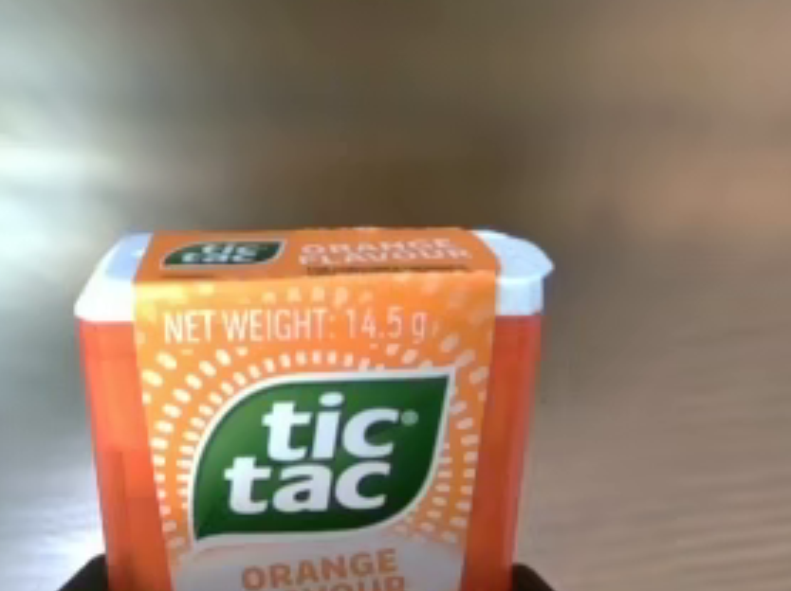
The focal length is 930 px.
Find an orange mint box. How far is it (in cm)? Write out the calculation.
Pixel: (308, 356)
Endpoints: (103, 510), (516, 510)
Apparent span = 516 − 103 = 413 px
True span ≈ 3.7 cm
Depth = focal length × true span / apparent span = 930 × 3.7 / 413 = 8.3 cm
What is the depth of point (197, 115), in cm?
16.3
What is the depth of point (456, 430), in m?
0.079
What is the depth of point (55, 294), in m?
0.164
